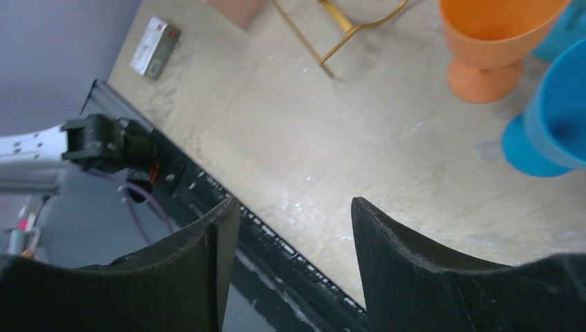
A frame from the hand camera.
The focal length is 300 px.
Question: length the small white box please
No need to be exact.
Answer: close to 11 centimeters

Question: Let's figure out how wide the small white box is. No need to be exact.
Answer: It measures about 6 centimeters.

Question: Looking at this photo, what's the depth of the small white box? No need to be exact.
Answer: The depth is 58 centimeters.

